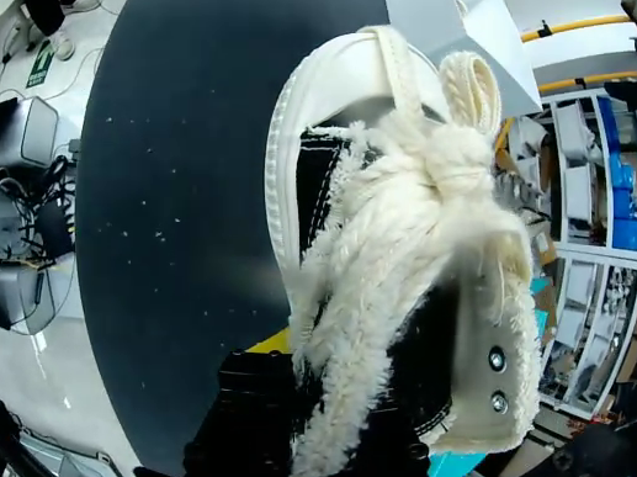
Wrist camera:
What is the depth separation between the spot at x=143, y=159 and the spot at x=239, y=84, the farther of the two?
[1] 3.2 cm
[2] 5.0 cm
1
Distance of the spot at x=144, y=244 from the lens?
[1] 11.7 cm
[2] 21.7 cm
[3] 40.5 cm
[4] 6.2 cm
2
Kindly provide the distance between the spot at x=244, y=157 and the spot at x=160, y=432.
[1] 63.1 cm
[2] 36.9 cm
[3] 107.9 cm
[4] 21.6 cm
2
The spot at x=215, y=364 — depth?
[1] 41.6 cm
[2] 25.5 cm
2
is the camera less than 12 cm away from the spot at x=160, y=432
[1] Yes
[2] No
2
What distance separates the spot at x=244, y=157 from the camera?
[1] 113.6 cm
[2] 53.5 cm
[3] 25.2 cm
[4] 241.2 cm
3
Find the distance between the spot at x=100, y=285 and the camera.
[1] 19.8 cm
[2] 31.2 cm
1
